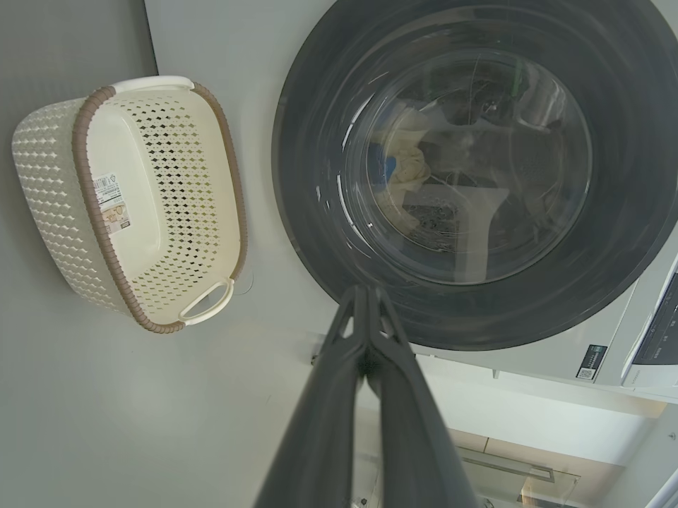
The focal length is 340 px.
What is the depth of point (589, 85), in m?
0.357
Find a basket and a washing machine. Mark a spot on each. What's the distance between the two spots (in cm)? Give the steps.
Basket: at (124, 156), depth ≈ 49.6 cm
Washing machine: at (520, 159), depth ≈ 43.7 cm
Gap across the image ≈ 55.0 cm
Depth gap = 49.6 - 43.7 = 5.9 cm
Total distance = sqrt(gap across the image^2 + depth gap^2) = sqrt(55.0^2 + 5.9^2) = 55.3 cm
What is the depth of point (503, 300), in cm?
46.5
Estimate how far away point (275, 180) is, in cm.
46.7
